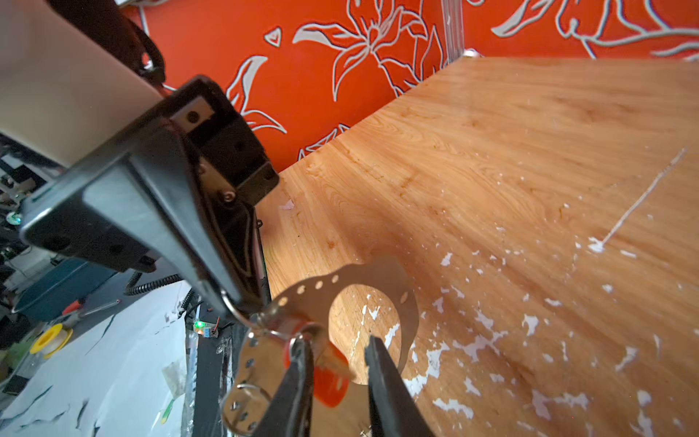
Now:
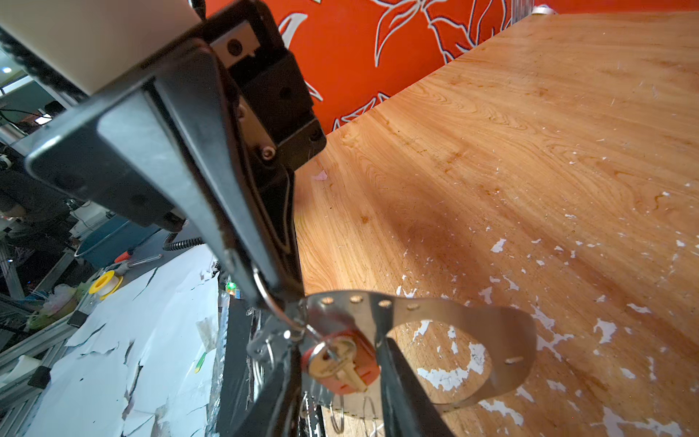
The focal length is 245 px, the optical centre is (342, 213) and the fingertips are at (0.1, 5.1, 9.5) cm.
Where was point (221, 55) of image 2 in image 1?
[182, 124]
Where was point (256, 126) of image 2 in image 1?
[216, 177]
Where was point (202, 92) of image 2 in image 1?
[170, 162]
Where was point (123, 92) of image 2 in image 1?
[103, 167]
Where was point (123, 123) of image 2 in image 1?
[106, 193]
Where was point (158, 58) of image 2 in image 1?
[130, 135]
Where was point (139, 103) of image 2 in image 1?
[118, 175]
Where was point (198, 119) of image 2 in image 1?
[169, 184]
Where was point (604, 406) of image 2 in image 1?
[533, 389]
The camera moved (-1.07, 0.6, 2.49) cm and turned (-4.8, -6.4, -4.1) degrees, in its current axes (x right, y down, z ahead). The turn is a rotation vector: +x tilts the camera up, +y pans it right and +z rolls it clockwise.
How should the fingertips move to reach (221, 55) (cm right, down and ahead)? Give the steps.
In image 1: (182, 124)
Lens distortion: small
Corrected for the turn = (182, 124) rotated by (4.8, 6.4, 4.1) degrees = (221, 96)
Shift in y = 96 - 55 = 41 px
Pixels from centre = 96 - 213 = -117 px
Depth = (focal length × move down - pixels from centre × move ahead) / shift = (245 × 0.6 - (-117) × 2.49) / 41 = (147 - (-291.33)) / 41 = 438.33 / 41 = 10.7 cm
Right of the camera ≈ -5.3 cm
Down from the camera ≈ -6.4 cm
From the fingertips = (right, down, depth) - fingertips = (-5.3, -6.4, 10.7) - (0.1, 5.1, 9.5) = (-5.4, -11.5, 1.2) cm
Between the fingers? no
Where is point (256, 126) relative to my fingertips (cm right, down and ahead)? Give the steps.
In image 1: (216, 177)
Lens distortion: small, but non-square pixels can throw off triangulation
Depth by eye ≈ 10.6 cm
Right of the camera ≈ -3.7 cm
Down from the camera ≈ -3.5 cm
From the fingertips = (right, down, depth) - fingertips = (-3.7, -3.5, 10.6) - (0.1, 5.1, 9.5) = (-3.8, -8.6, 1.1) cm
Between the fingers? no
